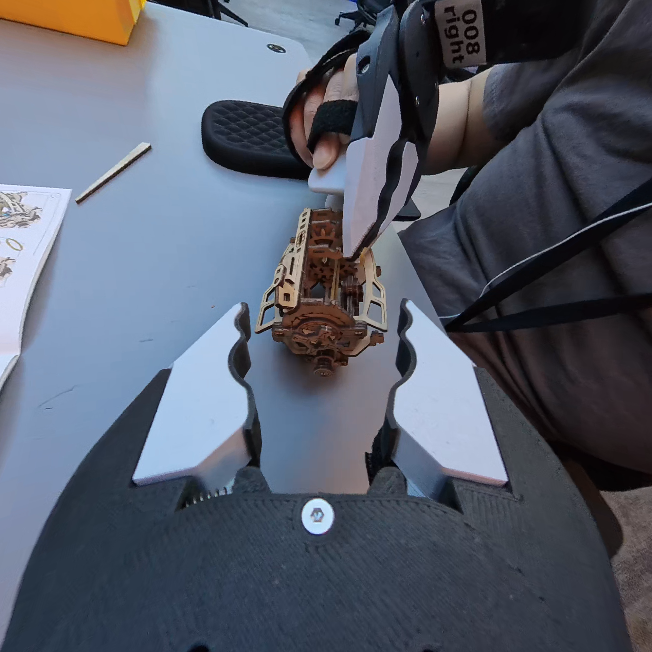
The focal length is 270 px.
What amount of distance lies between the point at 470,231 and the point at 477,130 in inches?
5.70

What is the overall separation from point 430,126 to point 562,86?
0.151m

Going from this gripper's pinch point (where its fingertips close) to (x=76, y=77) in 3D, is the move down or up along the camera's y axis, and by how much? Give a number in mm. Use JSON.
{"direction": "up", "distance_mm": 268}

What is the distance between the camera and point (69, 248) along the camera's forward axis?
200mm

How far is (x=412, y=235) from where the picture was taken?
0.354 metres

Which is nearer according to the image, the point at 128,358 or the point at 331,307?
the point at 331,307

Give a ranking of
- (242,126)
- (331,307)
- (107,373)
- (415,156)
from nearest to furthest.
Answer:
(331,307)
(107,373)
(415,156)
(242,126)

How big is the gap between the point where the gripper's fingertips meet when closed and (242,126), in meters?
0.278

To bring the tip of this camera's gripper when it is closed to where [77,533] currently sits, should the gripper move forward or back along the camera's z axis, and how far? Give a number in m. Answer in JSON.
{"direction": "back", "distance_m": 0.101}

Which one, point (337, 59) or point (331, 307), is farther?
point (337, 59)

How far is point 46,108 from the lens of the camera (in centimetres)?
27.2

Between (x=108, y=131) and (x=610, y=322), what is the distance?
479mm

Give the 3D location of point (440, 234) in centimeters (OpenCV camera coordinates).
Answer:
(13.8, -11.0, 32.8)

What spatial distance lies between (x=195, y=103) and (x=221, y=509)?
1.491ft

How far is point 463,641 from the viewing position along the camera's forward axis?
3.7 centimetres

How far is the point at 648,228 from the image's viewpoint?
0.593ft

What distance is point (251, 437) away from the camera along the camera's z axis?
0.073m

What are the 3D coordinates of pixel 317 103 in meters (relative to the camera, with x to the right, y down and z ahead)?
(-0.006, -0.156, 0.192)

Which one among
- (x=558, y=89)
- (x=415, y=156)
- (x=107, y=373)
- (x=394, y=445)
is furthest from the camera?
(x=558, y=89)

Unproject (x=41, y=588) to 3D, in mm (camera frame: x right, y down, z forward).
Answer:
(-47, 43, 45)

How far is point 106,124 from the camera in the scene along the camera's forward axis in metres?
0.282

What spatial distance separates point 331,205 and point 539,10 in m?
0.146

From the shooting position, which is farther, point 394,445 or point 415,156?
point 415,156

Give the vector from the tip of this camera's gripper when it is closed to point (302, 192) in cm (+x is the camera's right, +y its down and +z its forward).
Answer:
(-2.6, -13.5, 15.2)

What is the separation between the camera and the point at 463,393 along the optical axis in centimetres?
7.9

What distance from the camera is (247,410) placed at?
7.5cm

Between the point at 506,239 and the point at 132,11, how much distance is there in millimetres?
531
